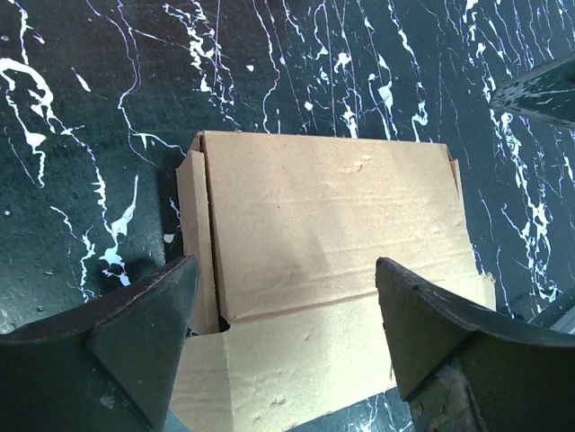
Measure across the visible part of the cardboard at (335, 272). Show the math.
Actual size ≈ 14.1 cm
Endpoints: (331, 410), (339, 138)
Size in pixels = sqrt((339 - 331)^2 + (410 - 138)^2) = 272 px
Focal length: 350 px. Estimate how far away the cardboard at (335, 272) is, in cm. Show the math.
Distance = focal length * actual size / size in pixels = 350 * 14.1 / 272 = 18.1 cm
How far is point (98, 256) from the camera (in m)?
0.184
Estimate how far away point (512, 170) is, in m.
0.370
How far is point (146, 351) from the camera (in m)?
0.098
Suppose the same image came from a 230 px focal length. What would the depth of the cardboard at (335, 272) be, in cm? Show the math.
Distance = focal length * actual size / size in pixels = 230 * 14.1 / 272 = 11.9 cm
